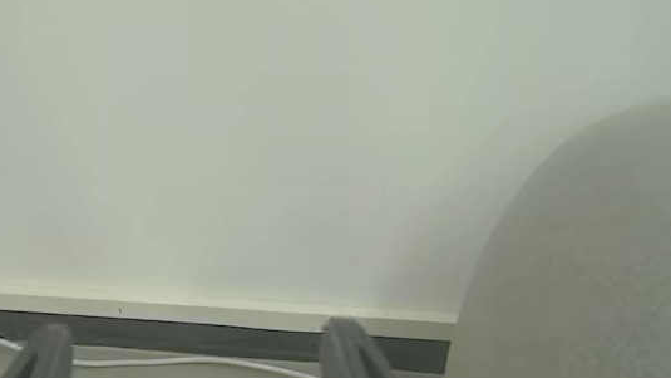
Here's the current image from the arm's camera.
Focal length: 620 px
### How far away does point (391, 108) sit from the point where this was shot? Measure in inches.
The depth is 21.0in.

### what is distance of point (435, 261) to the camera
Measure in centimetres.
Its depth is about 61.0cm.

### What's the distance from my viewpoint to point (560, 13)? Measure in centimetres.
50.1cm from the camera.

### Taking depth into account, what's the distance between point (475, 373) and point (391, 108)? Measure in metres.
They're about 0.229m apart.

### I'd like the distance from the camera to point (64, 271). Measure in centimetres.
Estimated at 61.4cm.

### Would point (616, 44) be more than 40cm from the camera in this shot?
yes

